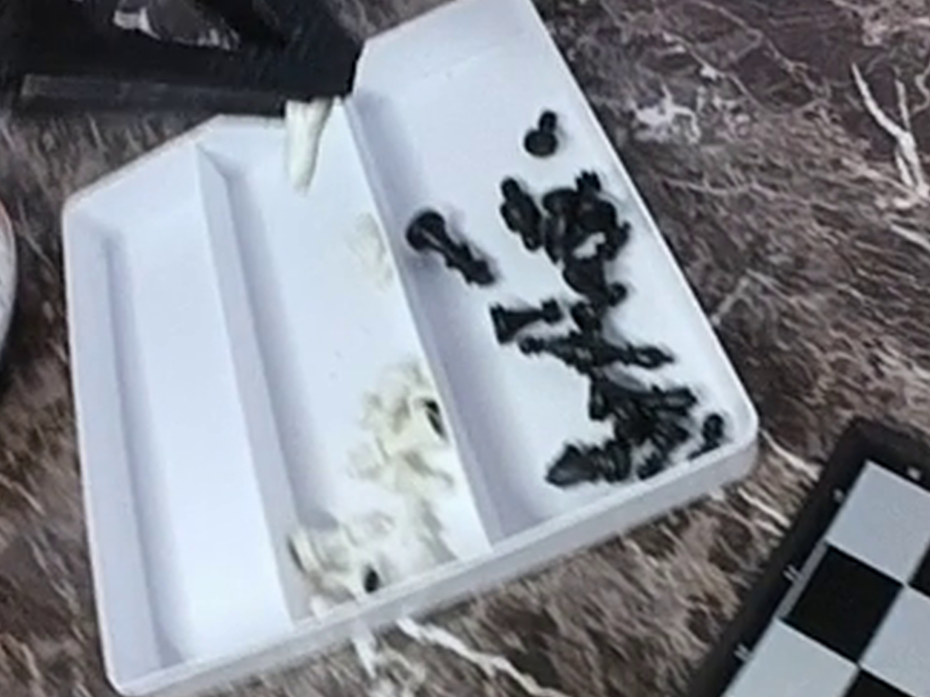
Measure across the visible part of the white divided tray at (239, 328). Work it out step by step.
True span ≈ 26.9 cm
Edge pixels: (83, 473), (647, 217)
Span in pixels = √((647 − 83)² + (473 − 217)²) = 619 px
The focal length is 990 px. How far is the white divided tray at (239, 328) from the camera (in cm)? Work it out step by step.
Depth = focal length × true span / span in pixels = 990 × 26.9 / 619 = 43.0 cm
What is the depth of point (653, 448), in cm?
35.9
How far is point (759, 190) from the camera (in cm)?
40.8
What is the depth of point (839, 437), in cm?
33.4
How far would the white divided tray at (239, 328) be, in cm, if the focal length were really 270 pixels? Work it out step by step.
Depth = focal length × true span / span in pixels = 270 × 26.9 / 619 = 11.7 cm
